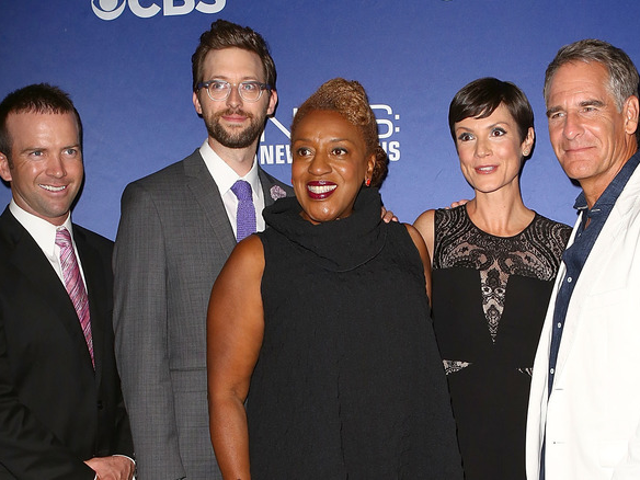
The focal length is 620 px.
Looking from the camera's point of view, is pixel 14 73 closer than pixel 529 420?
No

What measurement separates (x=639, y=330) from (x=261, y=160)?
2074 mm

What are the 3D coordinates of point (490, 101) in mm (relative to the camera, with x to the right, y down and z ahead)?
(658, -535, 2354)

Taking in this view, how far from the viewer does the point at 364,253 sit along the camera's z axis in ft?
5.87

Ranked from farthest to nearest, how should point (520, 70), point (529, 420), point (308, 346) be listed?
point (520, 70) > point (529, 420) > point (308, 346)

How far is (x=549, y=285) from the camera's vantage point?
7.43ft

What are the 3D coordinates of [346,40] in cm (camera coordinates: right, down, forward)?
(14, -101, 310)

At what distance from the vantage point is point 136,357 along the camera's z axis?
2.12 m

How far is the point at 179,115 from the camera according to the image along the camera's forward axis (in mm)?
3258

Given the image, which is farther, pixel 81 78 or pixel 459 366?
pixel 81 78

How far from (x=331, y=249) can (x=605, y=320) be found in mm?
810

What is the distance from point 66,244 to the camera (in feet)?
7.93

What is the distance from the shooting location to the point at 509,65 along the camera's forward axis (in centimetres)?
297

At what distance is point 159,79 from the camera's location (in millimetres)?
3264

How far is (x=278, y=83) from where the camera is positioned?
3191 millimetres

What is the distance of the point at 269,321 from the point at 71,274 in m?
1.06

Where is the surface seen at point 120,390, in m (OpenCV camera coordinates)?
(-0.79, 0.60, 2.48)

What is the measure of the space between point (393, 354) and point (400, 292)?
0.18 meters

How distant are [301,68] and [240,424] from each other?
2005 millimetres

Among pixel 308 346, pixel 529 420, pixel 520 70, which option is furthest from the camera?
pixel 520 70

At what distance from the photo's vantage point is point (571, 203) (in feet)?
9.85

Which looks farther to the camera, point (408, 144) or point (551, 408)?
point (408, 144)

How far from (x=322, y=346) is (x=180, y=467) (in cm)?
82
